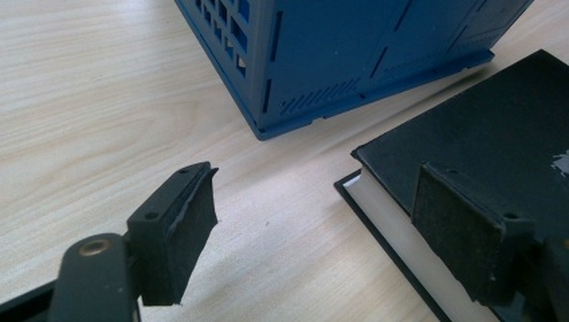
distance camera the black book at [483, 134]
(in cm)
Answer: 16.4 cm
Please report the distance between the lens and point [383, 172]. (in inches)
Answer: 5.4 in
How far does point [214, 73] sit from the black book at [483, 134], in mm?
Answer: 176 mm
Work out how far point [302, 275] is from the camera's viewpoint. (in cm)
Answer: 14.5 cm
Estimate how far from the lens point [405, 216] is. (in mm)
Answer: 133 mm
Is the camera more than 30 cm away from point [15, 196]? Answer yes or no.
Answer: No
